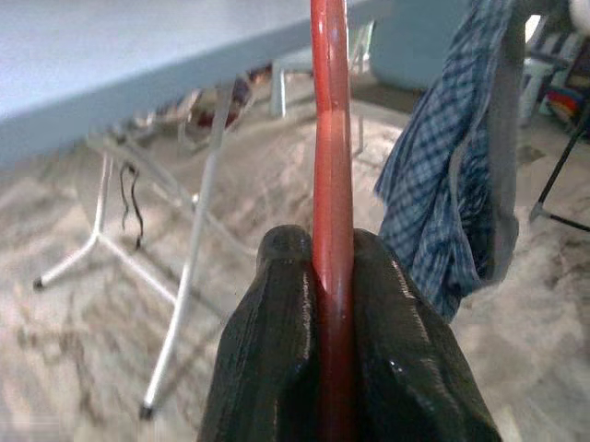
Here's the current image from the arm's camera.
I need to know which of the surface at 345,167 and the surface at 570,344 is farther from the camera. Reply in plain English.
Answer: Of the surface at 345,167 and the surface at 570,344, the camera is farther from the surface at 570,344.
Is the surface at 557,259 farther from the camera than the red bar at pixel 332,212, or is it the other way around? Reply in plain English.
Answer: Between the red bar at pixel 332,212 and the surface at 557,259, the one that lies farther from the camera is the surface at 557,259.
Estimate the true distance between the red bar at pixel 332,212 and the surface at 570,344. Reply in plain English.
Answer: Going straight from the red bar at pixel 332,212 to the surface at 570,344 covers 44.9 inches.
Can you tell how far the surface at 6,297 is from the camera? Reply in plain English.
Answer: From the lens, the surface at 6,297 is about 40.3 inches away.
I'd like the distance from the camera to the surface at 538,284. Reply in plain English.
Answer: The distance between the lens and the surface at 538,284 is 42.9 inches.
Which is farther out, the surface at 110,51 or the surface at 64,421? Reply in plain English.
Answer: Between the surface at 110,51 and the surface at 64,421, the one lying at greater depth is the surface at 64,421.
